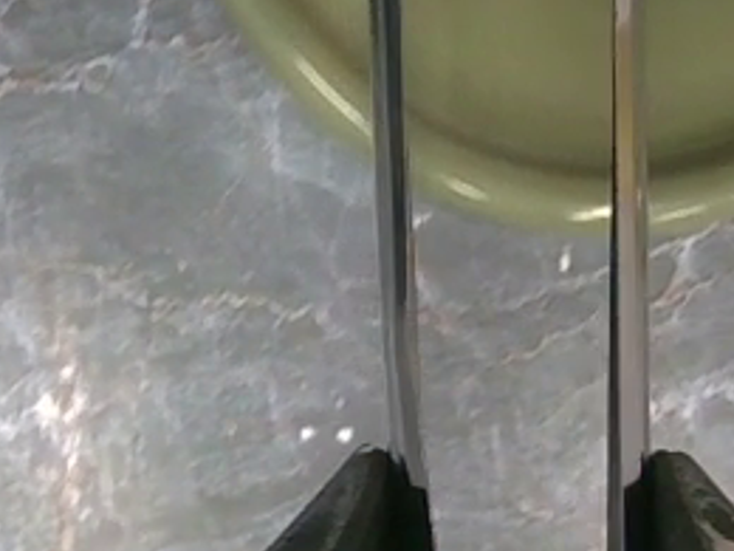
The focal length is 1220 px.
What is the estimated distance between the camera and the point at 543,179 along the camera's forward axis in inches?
9.11

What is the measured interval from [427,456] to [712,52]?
0.098 meters

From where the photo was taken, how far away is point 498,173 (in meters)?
0.230

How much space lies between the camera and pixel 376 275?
0.242 meters

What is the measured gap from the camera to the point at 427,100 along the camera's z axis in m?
0.234

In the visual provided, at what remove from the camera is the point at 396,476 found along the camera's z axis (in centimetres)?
13.7

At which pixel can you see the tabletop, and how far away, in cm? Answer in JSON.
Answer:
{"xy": [29, 413], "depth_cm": 24.1}

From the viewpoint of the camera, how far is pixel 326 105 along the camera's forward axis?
22.8 cm

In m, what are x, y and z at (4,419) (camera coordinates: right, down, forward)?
(-0.067, 0.028, 0.241)

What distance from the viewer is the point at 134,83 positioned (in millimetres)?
240

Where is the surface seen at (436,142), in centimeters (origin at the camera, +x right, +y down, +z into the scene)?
(1.4, -2.5, 23.0)

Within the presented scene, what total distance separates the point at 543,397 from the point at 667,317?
0.099ft

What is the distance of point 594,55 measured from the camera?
23.7 cm

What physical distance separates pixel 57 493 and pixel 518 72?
0.120 meters

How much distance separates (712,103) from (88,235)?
0.405 feet
